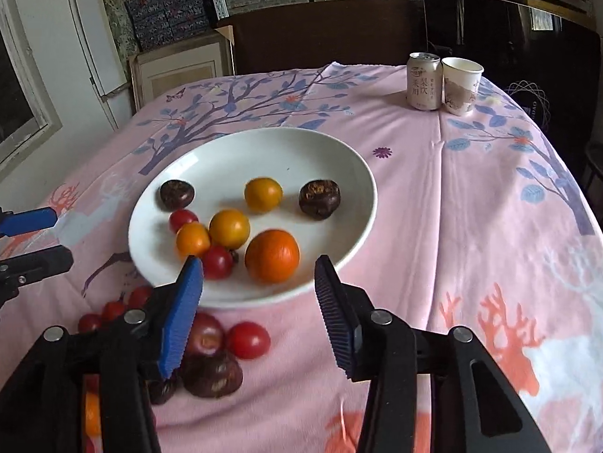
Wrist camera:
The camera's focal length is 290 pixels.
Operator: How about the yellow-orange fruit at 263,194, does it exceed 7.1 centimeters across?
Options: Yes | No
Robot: No
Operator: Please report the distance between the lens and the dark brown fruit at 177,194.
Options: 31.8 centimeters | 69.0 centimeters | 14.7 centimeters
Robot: 31.8 centimeters
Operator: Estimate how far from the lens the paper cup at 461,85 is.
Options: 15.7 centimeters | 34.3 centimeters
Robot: 34.3 centimeters
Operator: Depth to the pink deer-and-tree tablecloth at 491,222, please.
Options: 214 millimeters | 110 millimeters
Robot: 214 millimeters
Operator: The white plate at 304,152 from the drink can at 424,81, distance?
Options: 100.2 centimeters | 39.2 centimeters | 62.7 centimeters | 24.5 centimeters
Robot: 24.5 centimeters
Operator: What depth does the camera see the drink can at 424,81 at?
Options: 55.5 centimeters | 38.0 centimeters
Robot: 38.0 centimeters
